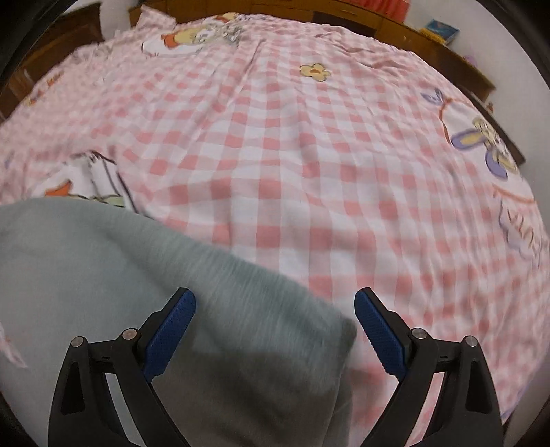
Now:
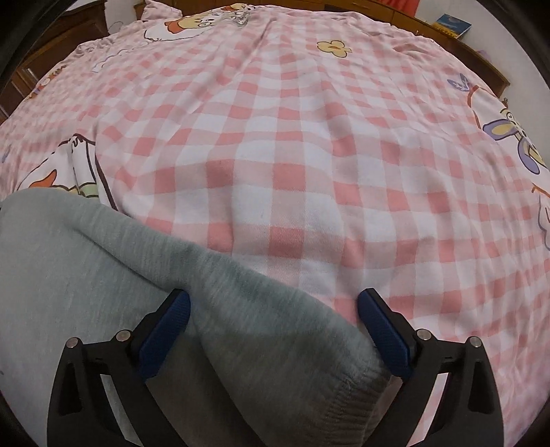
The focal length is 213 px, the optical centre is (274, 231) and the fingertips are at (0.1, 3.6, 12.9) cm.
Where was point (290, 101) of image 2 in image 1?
[273, 131]
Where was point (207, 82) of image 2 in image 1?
[206, 110]
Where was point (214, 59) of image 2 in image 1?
[211, 87]
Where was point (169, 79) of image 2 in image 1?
[173, 105]
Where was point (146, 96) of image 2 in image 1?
[154, 120]
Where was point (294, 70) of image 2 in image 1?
[277, 100]
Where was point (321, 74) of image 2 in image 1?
[299, 105]
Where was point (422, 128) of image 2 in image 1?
[383, 147]
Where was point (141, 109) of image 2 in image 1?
[151, 133]
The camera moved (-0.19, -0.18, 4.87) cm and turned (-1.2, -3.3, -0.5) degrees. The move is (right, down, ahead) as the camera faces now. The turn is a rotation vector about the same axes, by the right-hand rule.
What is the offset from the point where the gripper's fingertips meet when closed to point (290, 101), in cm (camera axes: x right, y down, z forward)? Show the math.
In image 1: (273, 131)
Lens distortion: too large to triangulate
Depth by eye: about 14.5 cm
Right of the camera: about 1.3 cm
Down from the camera: about -10.3 cm
Offset = (right, down, depth) - fingertips = (1.3, -10.3, 14.5) - (0.1, 3.6, 12.9) = (1.2, -13.9, 1.6) cm
Between the fingers? no
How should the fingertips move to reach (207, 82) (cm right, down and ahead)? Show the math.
In image 1: (206, 110)
Lens distortion: too large to triangulate
Depth by eye: about 15.1 cm
Right of the camera: about -6.1 cm
Down from the camera: about -13.6 cm
Offset = (right, down, depth) - fingertips = (-6.1, -13.6, 15.1) - (0.1, 3.6, 12.9) = (-6.2, -17.2, 2.2) cm
Between the fingers? no
